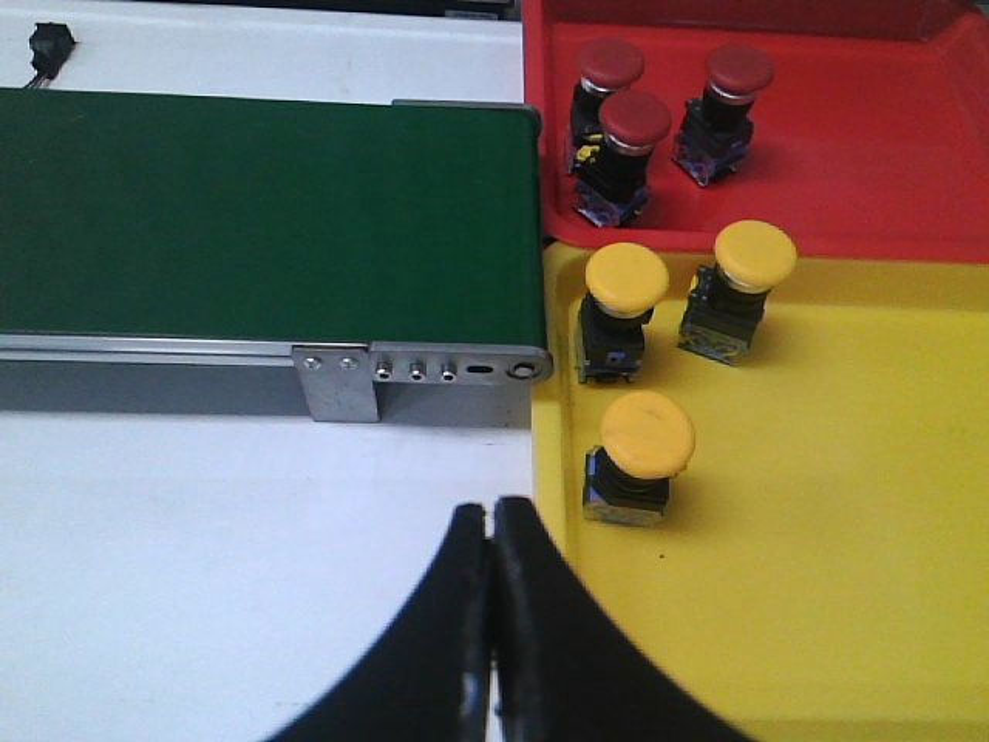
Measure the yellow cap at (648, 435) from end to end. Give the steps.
Real span ≈ 3.7 cm
Endpoints: (601, 435), (694, 435)
Apparent span = 694 - 601 = 93 px
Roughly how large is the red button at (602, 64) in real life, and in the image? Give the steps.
Real span ≈ 3.5 cm
Endpoints: (578, 64), (643, 64)
Apparent span = 643 - 578 = 65 px
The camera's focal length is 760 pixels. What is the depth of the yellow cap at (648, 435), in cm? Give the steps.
Depth = focal length × real span / apparent span = 760 × 3.7 / 93 = 30.2 cm
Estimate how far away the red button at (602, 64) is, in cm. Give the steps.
Depth = focal length × real span / apparent span = 760 × 3.5 / 65 = 40.9 cm
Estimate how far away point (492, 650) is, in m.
0.090
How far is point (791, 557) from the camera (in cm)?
35.3
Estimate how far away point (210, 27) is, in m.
0.544
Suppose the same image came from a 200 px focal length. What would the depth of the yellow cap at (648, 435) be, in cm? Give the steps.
Depth = focal length × real span / apparent span = 200 × 3.7 / 93 = 8.0 cm
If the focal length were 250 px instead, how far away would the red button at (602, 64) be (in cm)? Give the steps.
Depth = focal length × real span / apparent span = 250 × 3.5 / 65 = 13.5 cm
